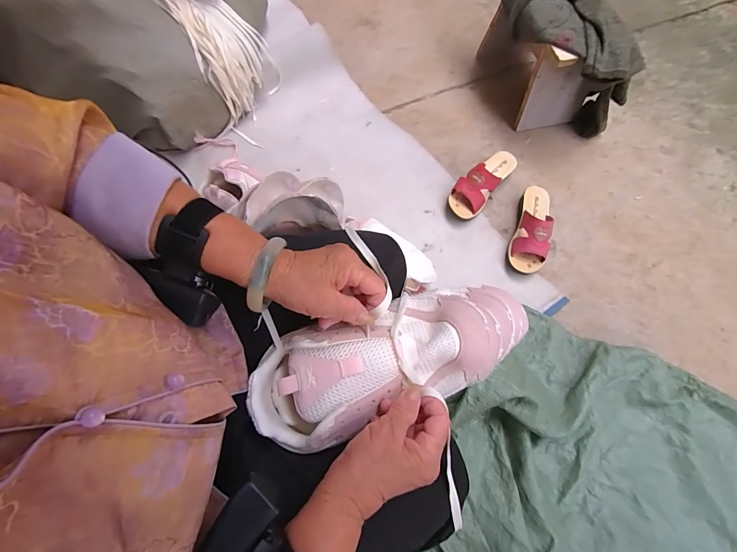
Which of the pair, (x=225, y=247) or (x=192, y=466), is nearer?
(x=192, y=466)

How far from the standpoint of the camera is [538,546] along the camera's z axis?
617 millimetres

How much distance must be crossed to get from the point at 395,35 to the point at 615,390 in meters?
1.104

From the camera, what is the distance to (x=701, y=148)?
3.118 feet

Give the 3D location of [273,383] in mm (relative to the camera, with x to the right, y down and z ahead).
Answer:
(-104, 117, 385)

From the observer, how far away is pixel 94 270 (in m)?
0.228

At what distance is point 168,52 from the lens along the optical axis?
2.522 feet

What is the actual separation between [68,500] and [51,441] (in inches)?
1.15

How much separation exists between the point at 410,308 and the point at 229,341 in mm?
190

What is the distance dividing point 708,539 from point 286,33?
5.002 ft

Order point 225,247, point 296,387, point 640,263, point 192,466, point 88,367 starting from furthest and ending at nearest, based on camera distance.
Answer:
1. point 640,263
2. point 296,387
3. point 225,247
4. point 192,466
5. point 88,367

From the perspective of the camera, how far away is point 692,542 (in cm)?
63.4

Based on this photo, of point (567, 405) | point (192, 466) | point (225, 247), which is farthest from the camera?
point (567, 405)

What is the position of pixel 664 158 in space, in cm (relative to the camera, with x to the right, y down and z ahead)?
(78.5, -31.2, 93.6)

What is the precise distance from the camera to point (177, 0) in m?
0.792

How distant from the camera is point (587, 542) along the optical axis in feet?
2.061

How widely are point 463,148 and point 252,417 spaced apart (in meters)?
0.834

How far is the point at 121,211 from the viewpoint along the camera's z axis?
260 millimetres

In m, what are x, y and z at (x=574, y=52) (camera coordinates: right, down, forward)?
(0.432, -0.468, 0.741)

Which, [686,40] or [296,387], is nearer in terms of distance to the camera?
[296,387]

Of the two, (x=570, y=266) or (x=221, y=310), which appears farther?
(x=570, y=266)

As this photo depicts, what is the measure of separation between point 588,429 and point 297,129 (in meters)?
0.968

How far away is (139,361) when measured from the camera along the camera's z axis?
20.8cm
